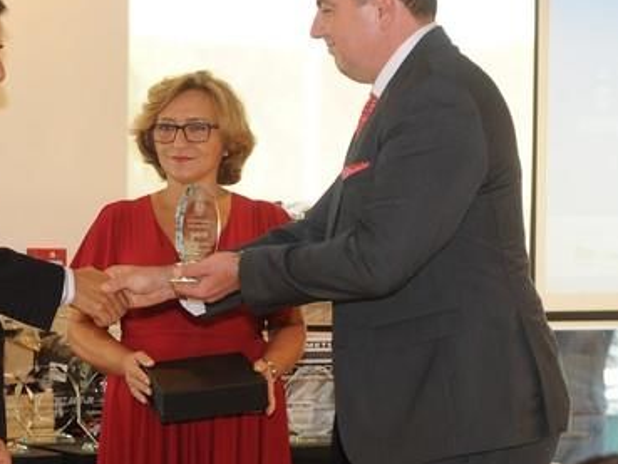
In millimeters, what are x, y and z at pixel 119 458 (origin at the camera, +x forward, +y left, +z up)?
(3882, 466, -558)

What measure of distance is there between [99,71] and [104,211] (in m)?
1.04

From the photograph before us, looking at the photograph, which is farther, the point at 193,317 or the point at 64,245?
the point at 64,245

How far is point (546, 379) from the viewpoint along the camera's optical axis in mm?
2812

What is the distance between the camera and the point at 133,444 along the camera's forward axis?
12.7 feet

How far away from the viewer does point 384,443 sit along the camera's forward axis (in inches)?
110

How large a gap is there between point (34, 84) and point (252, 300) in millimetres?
2024

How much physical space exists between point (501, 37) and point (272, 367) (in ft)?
7.46

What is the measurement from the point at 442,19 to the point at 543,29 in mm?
352

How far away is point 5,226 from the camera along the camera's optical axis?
4.81m

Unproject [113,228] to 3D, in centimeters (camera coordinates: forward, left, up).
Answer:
(400, 50, 1)

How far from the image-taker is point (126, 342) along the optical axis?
3.96m

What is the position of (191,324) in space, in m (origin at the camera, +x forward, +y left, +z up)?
(3.94, 0.29, -0.23)

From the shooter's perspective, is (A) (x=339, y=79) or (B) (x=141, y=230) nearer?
(B) (x=141, y=230)

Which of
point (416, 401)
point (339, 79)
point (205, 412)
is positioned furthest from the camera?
point (339, 79)

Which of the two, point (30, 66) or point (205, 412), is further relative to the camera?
point (30, 66)

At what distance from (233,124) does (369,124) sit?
3.96ft

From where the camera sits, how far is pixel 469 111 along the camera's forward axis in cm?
283

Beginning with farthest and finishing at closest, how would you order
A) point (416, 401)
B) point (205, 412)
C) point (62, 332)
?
point (62, 332) → point (205, 412) → point (416, 401)

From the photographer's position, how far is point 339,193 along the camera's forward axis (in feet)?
9.87

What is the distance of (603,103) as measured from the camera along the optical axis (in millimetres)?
5778

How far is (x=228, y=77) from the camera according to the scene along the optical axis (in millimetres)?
5286

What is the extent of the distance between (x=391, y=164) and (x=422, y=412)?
44 centimetres
